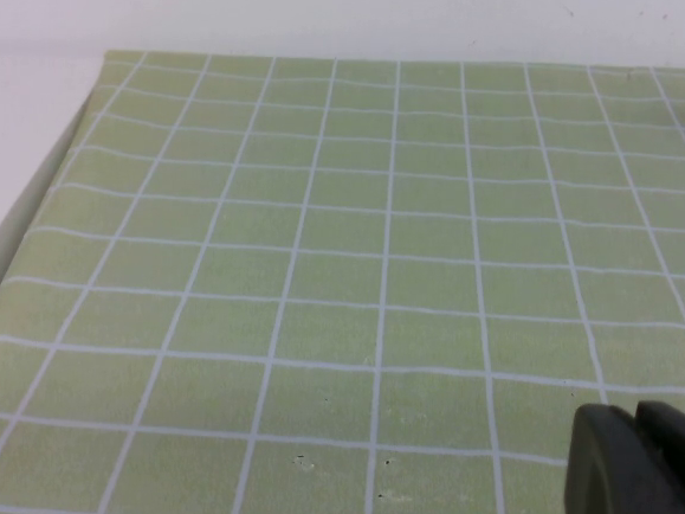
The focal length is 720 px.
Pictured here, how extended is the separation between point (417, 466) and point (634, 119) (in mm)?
373

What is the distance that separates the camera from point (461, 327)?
1.253ft

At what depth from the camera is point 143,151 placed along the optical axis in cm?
50.1

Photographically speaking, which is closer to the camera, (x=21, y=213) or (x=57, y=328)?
(x=57, y=328)

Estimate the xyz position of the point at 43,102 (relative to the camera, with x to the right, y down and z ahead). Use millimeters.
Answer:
(-223, -115, 546)

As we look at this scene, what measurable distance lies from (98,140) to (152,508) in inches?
11.77

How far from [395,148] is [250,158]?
0.10 metres

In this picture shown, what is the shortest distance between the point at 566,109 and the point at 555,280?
0.691 feet

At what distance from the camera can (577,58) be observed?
24.63 inches

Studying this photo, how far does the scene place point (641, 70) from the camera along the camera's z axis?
62.1 cm

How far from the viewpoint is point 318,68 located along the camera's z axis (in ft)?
2.02

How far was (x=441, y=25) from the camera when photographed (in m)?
0.61

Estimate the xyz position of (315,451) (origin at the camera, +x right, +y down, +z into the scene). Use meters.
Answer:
(-0.012, 0.086, 0.316)

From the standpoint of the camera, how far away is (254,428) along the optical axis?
32.4 centimetres

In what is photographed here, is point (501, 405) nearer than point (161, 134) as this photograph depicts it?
Yes

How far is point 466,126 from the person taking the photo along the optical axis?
551 millimetres

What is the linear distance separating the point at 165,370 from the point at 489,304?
0.18m

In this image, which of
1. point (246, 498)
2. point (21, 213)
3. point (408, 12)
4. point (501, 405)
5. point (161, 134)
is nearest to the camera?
point (246, 498)

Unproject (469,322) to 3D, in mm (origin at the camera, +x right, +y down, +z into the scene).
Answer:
(68, 35, 385)

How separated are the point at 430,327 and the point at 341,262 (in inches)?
2.78

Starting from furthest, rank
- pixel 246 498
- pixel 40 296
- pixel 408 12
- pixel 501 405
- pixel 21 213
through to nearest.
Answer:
pixel 408 12 → pixel 21 213 → pixel 40 296 → pixel 501 405 → pixel 246 498

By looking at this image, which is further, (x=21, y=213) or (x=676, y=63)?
(x=676, y=63)

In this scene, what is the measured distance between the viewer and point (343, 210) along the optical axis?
18.10 inches
